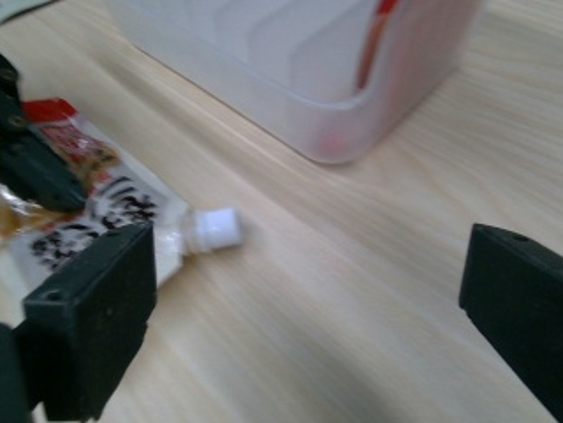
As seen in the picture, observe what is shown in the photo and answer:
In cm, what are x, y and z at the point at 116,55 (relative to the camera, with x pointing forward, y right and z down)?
(27.7, -12.1, -11.5)

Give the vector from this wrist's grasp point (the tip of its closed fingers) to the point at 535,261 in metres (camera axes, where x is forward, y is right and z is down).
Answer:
(-0.037, 0.044, 0.003)

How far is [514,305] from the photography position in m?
0.080

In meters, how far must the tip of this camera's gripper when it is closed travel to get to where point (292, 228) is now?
0.075

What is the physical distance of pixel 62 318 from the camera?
0.059 m

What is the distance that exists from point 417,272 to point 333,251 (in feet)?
0.125

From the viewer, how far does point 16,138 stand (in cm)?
17.5

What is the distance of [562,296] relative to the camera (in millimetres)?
69

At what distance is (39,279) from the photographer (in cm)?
16.9

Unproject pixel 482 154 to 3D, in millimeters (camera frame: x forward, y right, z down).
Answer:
(203, 106, -30)

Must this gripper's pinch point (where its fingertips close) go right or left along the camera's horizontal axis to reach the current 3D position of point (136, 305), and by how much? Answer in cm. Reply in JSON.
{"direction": "left", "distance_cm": 3.7}

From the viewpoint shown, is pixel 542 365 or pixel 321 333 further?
pixel 321 333

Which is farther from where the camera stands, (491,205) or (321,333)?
(491,205)

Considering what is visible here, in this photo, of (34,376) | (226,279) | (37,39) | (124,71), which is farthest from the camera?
(37,39)

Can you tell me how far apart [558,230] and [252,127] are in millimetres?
163

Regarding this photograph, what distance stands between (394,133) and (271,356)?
137 mm

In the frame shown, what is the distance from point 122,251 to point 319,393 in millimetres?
105

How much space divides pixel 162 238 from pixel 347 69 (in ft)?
0.356

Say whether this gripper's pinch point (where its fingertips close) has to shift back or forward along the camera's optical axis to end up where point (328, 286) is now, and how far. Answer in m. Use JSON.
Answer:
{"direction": "forward", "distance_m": 0.058}

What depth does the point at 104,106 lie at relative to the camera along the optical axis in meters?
0.248

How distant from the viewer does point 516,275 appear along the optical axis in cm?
8.0

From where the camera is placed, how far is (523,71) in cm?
23.4

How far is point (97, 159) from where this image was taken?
0.207 meters

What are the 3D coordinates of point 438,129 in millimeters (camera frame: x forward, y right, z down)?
(214, 87, -45)

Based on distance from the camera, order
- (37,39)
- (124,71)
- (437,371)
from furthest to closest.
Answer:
(37,39) → (124,71) → (437,371)

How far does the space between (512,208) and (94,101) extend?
25.6cm

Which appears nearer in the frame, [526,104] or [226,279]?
[226,279]
